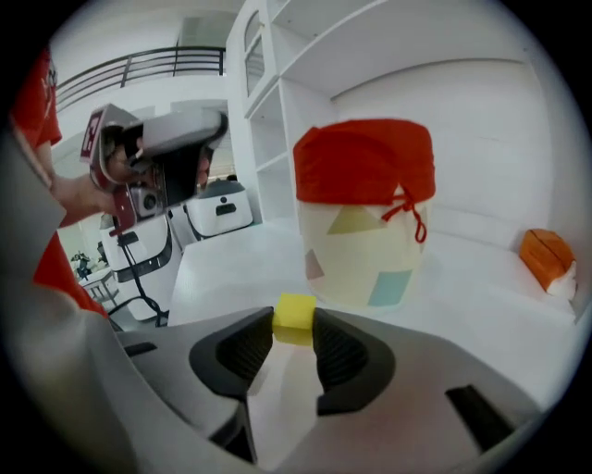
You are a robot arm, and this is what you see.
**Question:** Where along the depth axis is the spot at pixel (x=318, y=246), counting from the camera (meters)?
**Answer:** 0.147 meters

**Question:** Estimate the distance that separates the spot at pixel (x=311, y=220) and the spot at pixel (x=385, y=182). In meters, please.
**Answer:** 0.077 meters

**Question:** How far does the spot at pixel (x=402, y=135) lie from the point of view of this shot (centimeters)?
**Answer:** 7.8 centimeters

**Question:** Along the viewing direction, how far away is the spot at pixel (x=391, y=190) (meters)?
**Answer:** 0.096 meters

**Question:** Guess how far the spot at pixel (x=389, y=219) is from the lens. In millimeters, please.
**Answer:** 105 millimeters

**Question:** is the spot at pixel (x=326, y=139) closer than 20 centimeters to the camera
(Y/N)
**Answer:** Y

